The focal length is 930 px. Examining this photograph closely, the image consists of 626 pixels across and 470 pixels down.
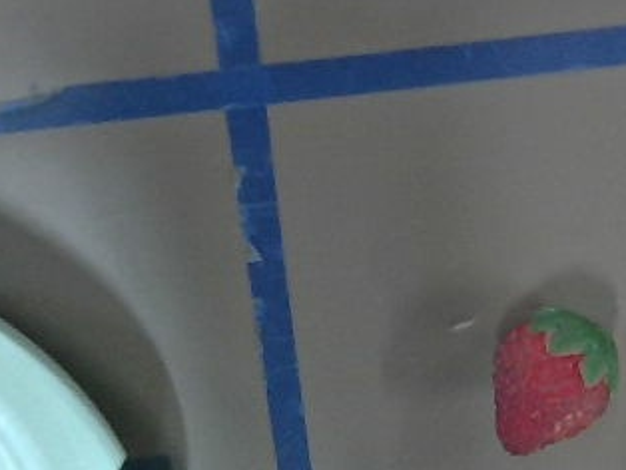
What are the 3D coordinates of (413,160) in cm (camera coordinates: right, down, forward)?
(2.5, -1.8, 22.9)

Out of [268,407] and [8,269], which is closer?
[8,269]

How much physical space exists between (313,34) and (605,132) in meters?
0.076

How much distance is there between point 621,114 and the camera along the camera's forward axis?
22.6 cm

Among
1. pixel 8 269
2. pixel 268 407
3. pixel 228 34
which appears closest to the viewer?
pixel 228 34

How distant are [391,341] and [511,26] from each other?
0.289 ft

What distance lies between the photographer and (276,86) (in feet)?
0.722

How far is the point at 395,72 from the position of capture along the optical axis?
0.220m

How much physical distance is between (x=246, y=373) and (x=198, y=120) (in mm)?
72

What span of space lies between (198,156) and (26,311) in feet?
0.201

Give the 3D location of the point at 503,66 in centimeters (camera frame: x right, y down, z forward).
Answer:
(4.5, -4.0, 22.0)

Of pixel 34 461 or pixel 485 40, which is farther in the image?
pixel 34 461

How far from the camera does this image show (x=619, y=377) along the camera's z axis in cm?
25.9

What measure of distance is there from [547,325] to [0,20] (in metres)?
0.148

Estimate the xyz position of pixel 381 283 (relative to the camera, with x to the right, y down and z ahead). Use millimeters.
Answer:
(18, 13, 243)

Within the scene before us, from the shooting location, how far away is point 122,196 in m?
0.230

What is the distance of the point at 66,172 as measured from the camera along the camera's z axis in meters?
0.227

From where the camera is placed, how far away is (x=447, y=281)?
0.801ft

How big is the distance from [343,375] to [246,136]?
0.073 metres

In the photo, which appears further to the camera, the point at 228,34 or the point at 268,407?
the point at 268,407

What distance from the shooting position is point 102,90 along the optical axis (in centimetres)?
21.9

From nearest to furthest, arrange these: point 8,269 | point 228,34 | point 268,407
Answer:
1. point 228,34
2. point 8,269
3. point 268,407

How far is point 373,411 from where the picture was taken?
260 millimetres
